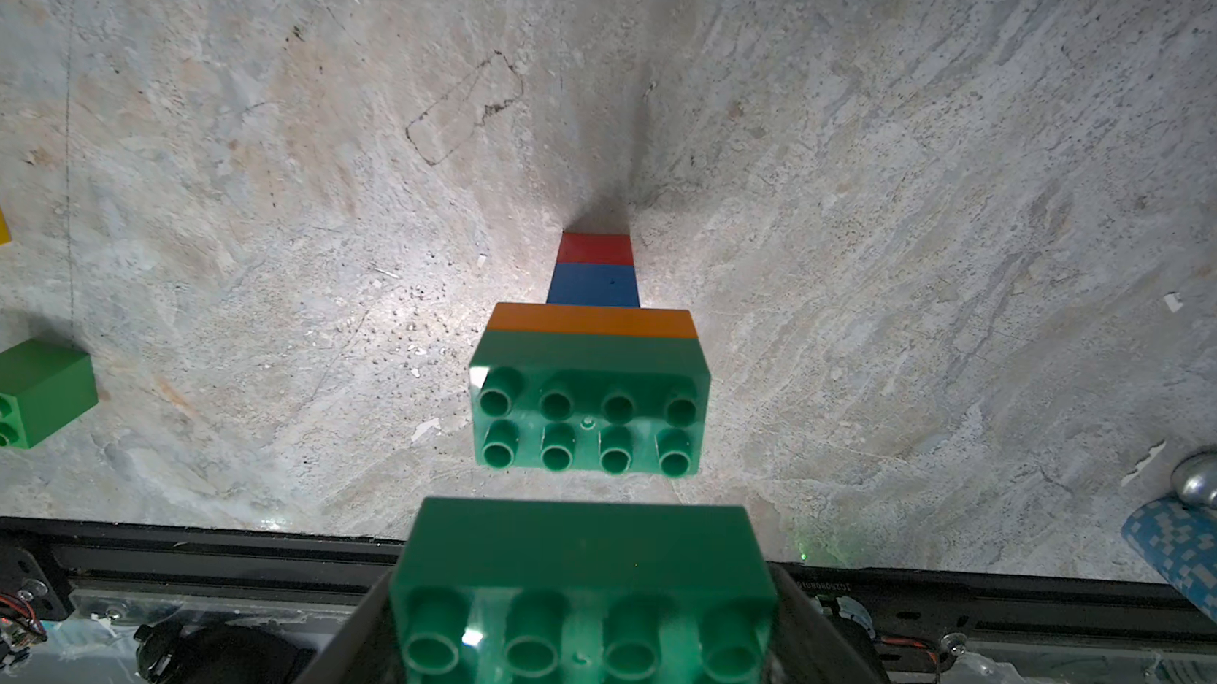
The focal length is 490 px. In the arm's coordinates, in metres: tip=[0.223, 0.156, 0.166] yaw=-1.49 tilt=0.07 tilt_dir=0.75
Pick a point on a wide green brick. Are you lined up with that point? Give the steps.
Wide green brick: pixel (594, 402)
Where the gripper would land: (578, 597)
Error right in the picture ≈ 0.002 m
Error up in the picture ≈ 0.014 m
Picture right, in the arm's axes = (cos(yaw), sin(yaw)) = (cos(-1.49), sin(-1.49)) = (0.081, -0.997)
Picture up, in the arm's axes = (-sin(yaw), cos(yaw)) = (0.997, 0.081)
Move = error right × picture right + error up × picture up = 0.002 × (0.081, -0.997) + 0.014 × (0.997, 0.081) = (0.014, -0.001) m
New position = tip + move = (0.223, 0.156) + (0.014, -0.001) = (0.237, 0.155) m
Distance to move = √(0.014² + (-0.001)²) = 0.014 m
Lined up (within 0.02 m)? 0.014 < 0.02, so yes
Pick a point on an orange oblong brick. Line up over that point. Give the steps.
Orange oblong brick: pixel (516, 317)
Where the gripper would land: (578, 597)
Error right in the picture ≈ -0.022 m
Error up in the picture ≈ 0.024 m
Picture right, in the arm's axes = (cos(yaw), sin(yaw)) = (cos(-1.49), sin(-1.49)) = (0.081, -0.997)
Picture up, in the arm's axes = (-sin(yaw), cos(yaw)) = (0.997, 0.081)
Move = error right × picture right + error up × picture up = -0.022 × (0.081, -0.997) + 0.024 × (0.997, 0.081) = (0.022, 0.024) m
New position = tip + move = (0.223, 0.156) + (0.022, 0.024) = (0.245, 0.180) m
Distance to move = √(0.022² + 0.024²) = 0.033 m
Already lined up (within 0.02 m)? 0.033 ≥ 0.02, so no
